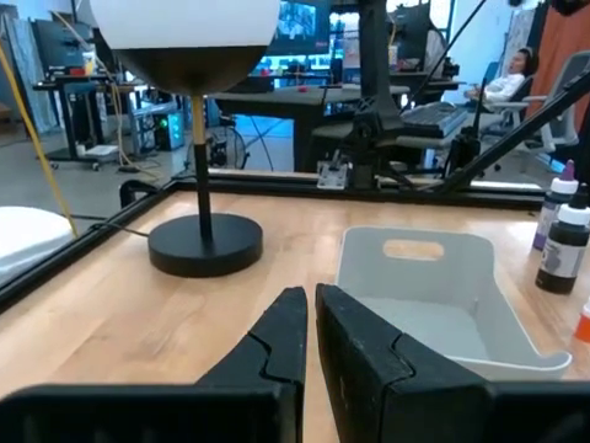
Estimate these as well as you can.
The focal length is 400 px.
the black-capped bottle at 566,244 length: 11.8 centimeters
